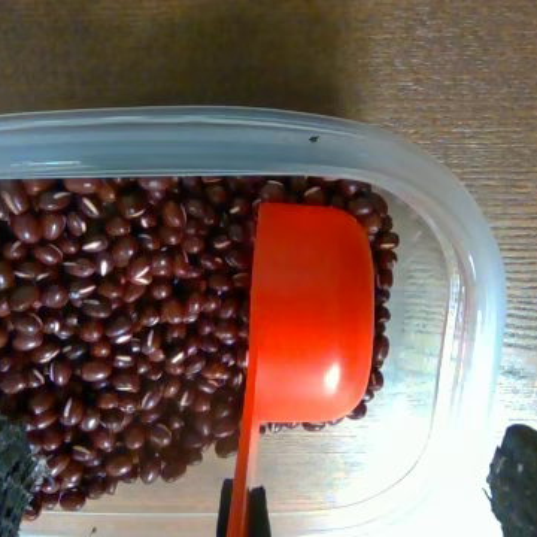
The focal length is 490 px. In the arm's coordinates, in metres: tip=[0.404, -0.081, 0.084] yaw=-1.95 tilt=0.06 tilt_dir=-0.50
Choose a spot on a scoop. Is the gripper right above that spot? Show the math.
Scoop: pixel (311, 288)
Spot straight below the gripper: (268, 391)
Offset right in the image ≈ 0.009 m
Offset up in the image ≈ 0.023 m
Image right, in the arm's axes = (cos(yaw), sin(yaw)) = (cos(-1.95), sin(-1.95)) = (-0.370, -0.929)
Image up, in the arm's axes = (-sin(yaw), cos(yaw)) = (0.929, -0.370)
Move = offset right × image right + offset up × image up = 0.009 × (-0.370, -0.929) + 0.023 × (0.929, -0.370) = (0.018, -0.017) m
New position = tip + move = (0.404, -0.081) + (0.018, -0.017) = (0.422, -0.098) m
Length of the move = √(0.018² + (-0.017)²) = 0.025 m
Lined up (within 0.02 m)? 0.025 ≥ 0.02, so no
